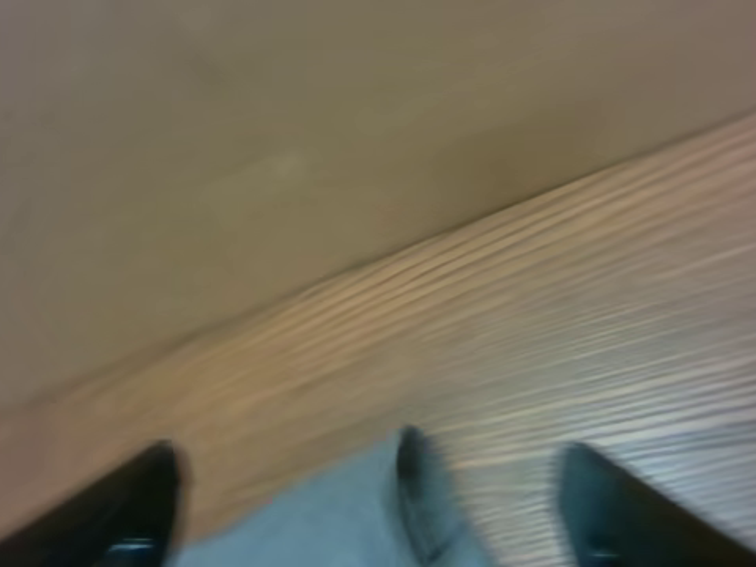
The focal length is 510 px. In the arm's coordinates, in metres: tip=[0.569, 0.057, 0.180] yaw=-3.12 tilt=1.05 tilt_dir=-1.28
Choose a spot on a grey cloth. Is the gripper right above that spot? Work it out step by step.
Grey cloth: pixel (370, 514)
Where the gripper would land: (537, 548)
Error right in the picture ≈ -0.088 m
Error up in the picture ≈ 0.020 m
Picture right, in the arm's axes = (cos(yaw), sin(yaw)) = (cos(-3.12), sin(-3.12)) = (-1.000, -0.022)
Picture up, in the arm's axes = (-sin(yaw), cos(yaw)) = (0.022, -1.000)
Move = error right × picture right + error up × picture up = -0.088 × (-1.000, -0.022) + 0.020 × (0.022, -1.000) = (0.088, -0.018) m
Goal = tip + move = (0.569, 0.057) + (0.088, -0.018) = (0.657, 0.039) m
Distance to move = √(0.088² + (-0.018)²) = 0.090 m
Lined up (within 0.02 m)? 0.090 ≥ 0.02, so no
